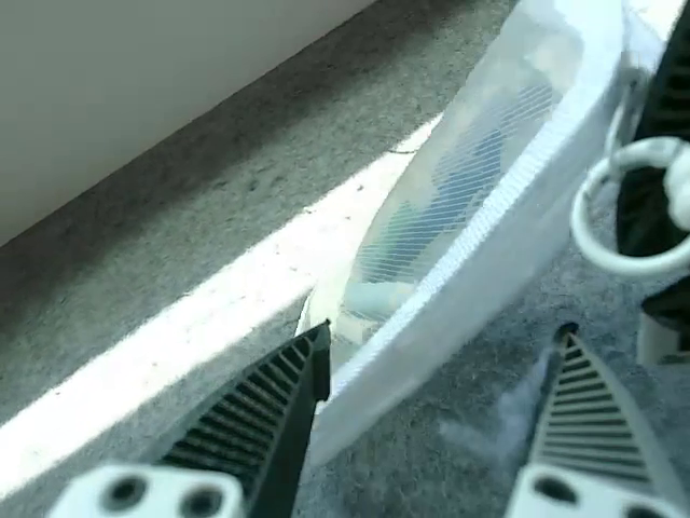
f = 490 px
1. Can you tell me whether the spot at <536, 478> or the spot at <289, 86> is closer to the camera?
spot at <536, 478>
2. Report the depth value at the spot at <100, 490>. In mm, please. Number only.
70
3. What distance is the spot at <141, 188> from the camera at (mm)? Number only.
443
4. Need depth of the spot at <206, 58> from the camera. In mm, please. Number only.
461
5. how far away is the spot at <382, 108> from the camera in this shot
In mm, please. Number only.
408
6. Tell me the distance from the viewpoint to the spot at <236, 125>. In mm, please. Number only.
456
